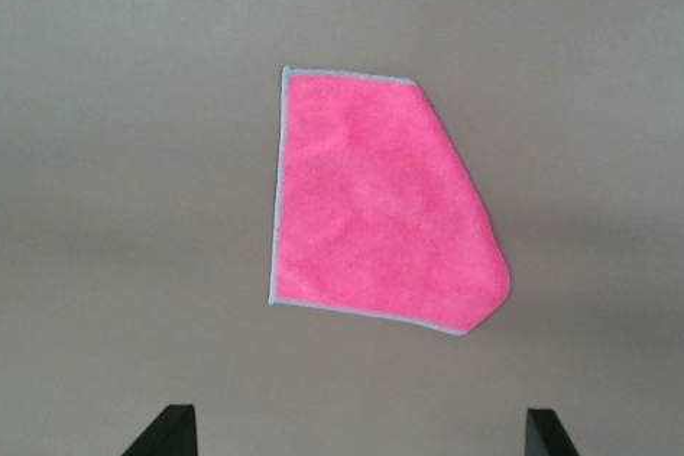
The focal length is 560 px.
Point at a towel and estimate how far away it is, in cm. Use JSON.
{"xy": [382, 235], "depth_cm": 54.5}
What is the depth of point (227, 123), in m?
0.523
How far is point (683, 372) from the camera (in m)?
0.575
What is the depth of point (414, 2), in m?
0.496
